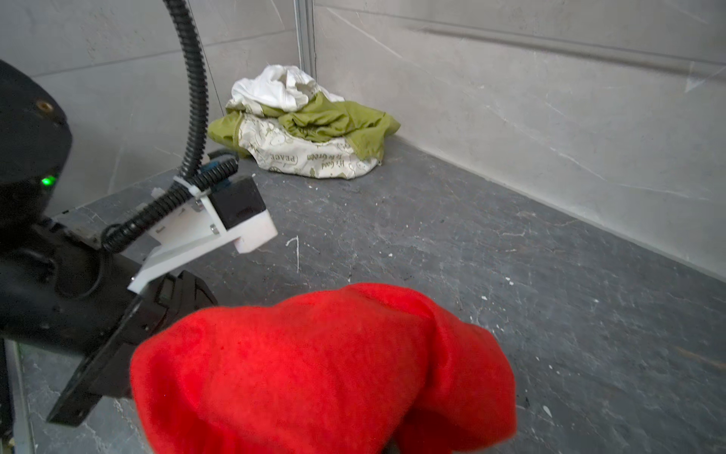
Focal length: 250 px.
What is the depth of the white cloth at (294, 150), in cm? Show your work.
True size ≈ 26.1 cm
Edge pixels: (237, 135), (369, 171)
Size in pixels = √((369 − 237)² + (171 − 135)²) = 137 px
Depth = focal length × true size ÷ size in pixels = 250 × 26.1 ÷ 137 = 47.6 cm
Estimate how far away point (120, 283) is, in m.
0.15
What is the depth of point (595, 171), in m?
0.43
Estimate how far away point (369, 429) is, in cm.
6.5
